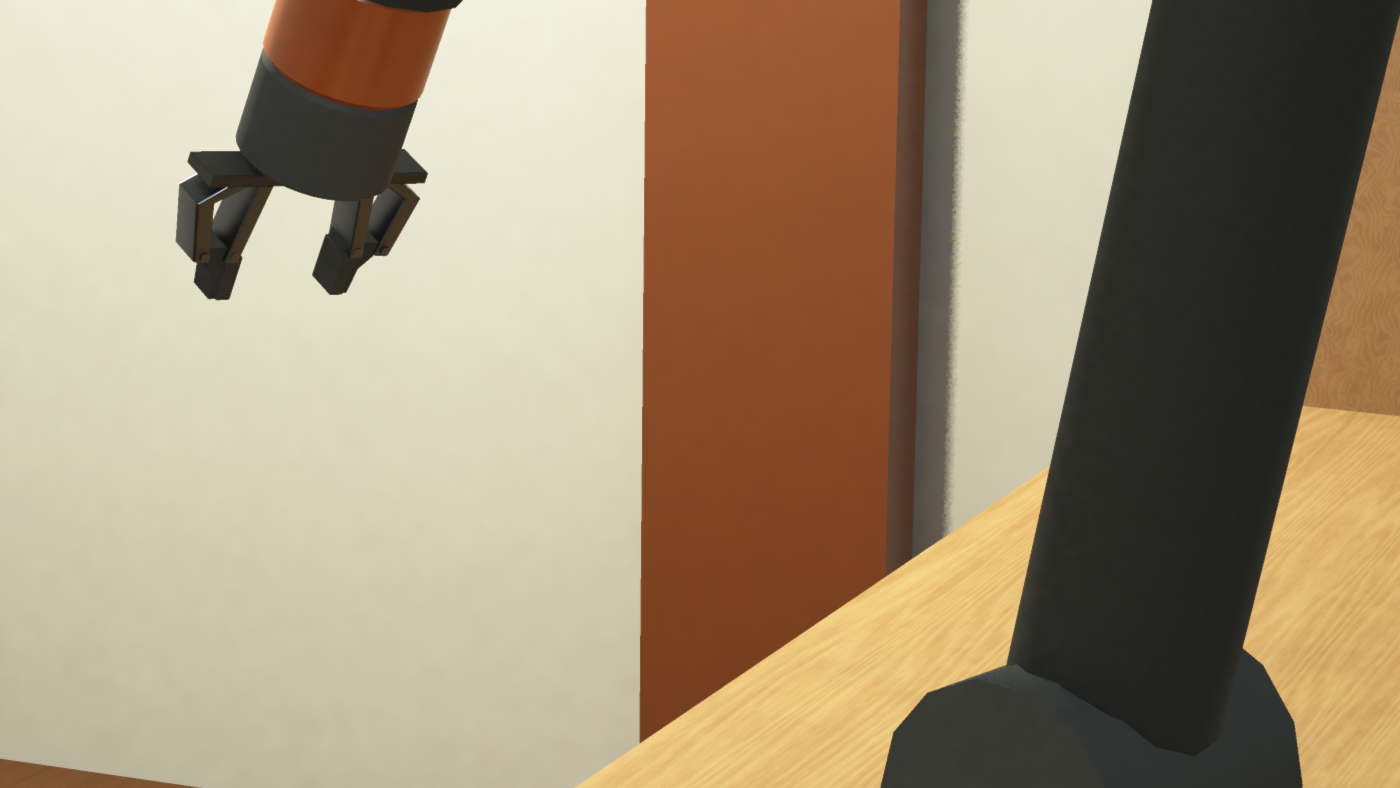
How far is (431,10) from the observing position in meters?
1.320

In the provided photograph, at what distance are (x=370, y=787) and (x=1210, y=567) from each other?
10.164ft

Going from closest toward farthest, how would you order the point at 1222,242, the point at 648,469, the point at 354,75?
1. the point at 1222,242
2. the point at 354,75
3. the point at 648,469

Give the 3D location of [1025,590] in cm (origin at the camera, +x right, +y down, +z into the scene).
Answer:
(11.2, 6.8, 111.7)

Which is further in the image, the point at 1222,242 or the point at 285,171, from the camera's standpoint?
the point at 285,171

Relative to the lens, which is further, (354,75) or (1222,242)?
(354,75)

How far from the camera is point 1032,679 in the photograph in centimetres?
110.4

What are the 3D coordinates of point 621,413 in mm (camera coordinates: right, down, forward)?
(-94, 23, 3860)

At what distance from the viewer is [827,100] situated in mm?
3586

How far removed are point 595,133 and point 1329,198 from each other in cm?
279.0

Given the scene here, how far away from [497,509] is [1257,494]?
114.35 inches

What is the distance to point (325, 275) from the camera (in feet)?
4.687

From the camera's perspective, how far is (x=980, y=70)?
3.621 meters

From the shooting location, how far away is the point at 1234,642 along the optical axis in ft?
3.615

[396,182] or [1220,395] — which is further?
[396,182]

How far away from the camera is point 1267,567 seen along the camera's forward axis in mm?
1986

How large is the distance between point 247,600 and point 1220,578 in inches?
122.44

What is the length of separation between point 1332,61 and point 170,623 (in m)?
3.270

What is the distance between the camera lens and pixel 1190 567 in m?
1.075

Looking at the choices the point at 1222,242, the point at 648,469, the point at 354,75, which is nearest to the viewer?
the point at 1222,242

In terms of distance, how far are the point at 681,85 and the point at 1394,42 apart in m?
1.420

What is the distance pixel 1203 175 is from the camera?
1.031 m

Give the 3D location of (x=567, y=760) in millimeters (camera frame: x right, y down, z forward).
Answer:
(-163, 452, 3982)
